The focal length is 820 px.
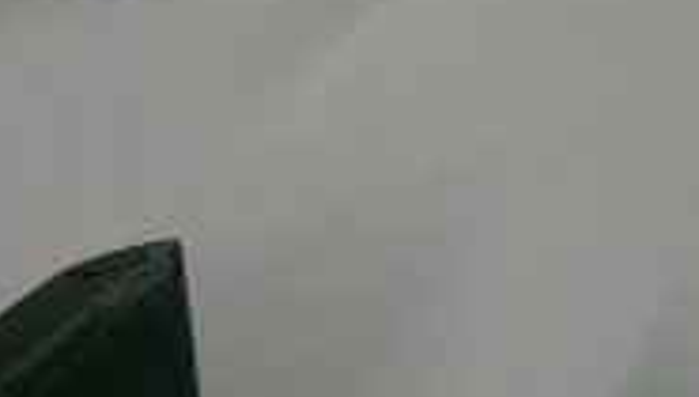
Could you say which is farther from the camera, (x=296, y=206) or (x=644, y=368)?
(x=296, y=206)

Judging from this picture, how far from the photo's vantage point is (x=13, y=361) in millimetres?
73

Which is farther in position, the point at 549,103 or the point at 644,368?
the point at 549,103

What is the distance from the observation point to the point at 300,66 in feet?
0.744

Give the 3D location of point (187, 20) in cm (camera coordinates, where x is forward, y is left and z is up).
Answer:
(23.9, 4.3, 4.8)

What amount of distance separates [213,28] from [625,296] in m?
0.133

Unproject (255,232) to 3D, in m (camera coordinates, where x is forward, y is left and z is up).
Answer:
(0.191, 0.020, -0.008)

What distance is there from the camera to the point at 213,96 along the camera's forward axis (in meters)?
0.219

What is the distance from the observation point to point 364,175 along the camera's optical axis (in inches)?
7.93

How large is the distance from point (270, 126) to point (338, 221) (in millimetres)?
35

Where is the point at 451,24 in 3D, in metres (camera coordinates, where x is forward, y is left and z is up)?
(0.237, -0.030, 0.050)

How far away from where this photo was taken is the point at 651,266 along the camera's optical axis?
18.0 centimetres

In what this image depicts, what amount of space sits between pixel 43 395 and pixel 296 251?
11.6 centimetres

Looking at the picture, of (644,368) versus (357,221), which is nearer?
(644,368)

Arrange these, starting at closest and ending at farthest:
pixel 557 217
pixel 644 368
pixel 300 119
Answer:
1. pixel 644 368
2. pixel 557 217
3. pixel 300 119

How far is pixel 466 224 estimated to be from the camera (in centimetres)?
19.0

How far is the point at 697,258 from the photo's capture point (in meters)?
0.181

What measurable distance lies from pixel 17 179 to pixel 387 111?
86 millimetres

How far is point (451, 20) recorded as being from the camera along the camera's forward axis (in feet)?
0.781

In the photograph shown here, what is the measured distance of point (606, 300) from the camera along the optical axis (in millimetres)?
175

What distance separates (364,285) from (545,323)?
40mm

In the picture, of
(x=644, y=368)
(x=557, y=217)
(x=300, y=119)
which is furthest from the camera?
(x=300, y=119)

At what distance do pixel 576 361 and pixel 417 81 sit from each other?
3.57 inches
